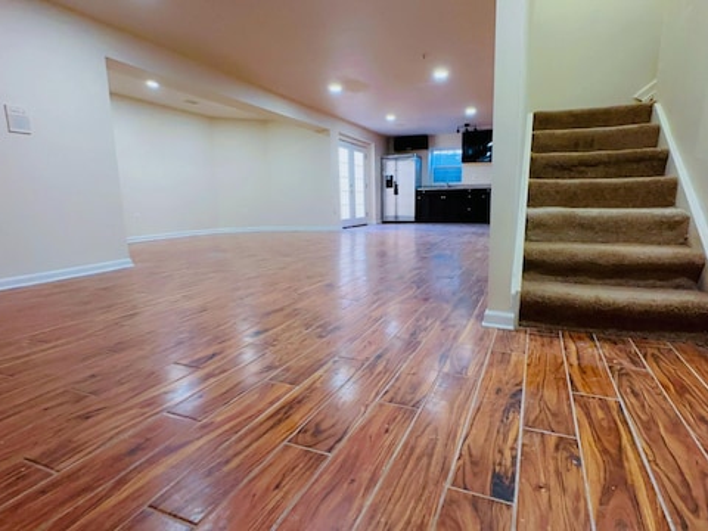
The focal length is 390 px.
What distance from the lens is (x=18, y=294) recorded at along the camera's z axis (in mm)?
2843

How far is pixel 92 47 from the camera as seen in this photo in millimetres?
3447

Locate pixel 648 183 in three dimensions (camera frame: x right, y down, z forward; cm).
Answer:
(169, -47, 211)

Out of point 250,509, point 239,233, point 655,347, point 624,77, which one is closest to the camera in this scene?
point 250,509

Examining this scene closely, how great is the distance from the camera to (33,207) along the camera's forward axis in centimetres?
315

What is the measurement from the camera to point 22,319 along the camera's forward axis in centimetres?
221

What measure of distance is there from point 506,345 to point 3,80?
384 cm

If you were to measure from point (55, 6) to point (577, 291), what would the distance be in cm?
426

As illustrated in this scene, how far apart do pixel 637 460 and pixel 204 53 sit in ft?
15.7

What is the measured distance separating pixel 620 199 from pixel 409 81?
3705 millimetres

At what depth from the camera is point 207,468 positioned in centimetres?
93

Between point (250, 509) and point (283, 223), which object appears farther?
point (283, 223)

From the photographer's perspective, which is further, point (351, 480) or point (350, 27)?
point (350, 27)

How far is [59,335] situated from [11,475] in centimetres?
118

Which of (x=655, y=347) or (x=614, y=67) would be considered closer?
(x=655, y=347)

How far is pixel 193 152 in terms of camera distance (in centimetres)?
724

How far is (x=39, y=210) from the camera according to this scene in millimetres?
3188

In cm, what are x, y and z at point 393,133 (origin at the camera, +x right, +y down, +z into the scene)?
(100, -327, 955)

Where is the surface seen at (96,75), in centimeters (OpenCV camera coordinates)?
(-220, -164, 349)

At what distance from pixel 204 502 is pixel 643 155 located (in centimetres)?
280

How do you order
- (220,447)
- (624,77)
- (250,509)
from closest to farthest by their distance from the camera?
(250,509), (220,447), (624,77)

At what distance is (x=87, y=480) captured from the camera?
91 centimetres

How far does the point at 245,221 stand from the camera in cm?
807
